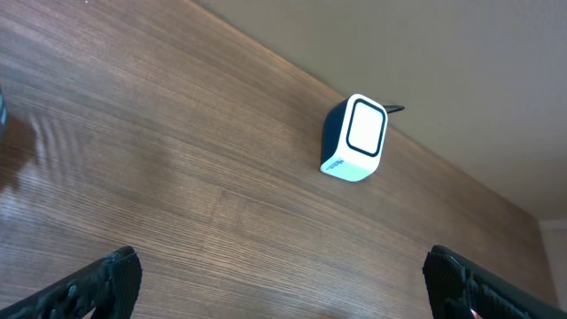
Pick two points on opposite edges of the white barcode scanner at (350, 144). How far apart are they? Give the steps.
Real size: about 14.0 cm
Endpoints: (336, 177), (371, 99)
Size in pixels = sqrt((371 - 336)^2 + (177 - 99)^2) = 85 px
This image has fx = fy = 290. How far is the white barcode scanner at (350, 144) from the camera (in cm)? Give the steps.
Distance from the camera = focal length * real size / size in pixels = 290 * 14.0 / 85 = 47.8 cm
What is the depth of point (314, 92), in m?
0.55
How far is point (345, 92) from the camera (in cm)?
58.4
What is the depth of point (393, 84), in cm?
54.2
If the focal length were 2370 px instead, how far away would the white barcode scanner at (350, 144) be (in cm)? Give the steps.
Distance from the camera = focal length * real size / size in pixels = 2370 * 14.0 / 85 = 390.4 cm
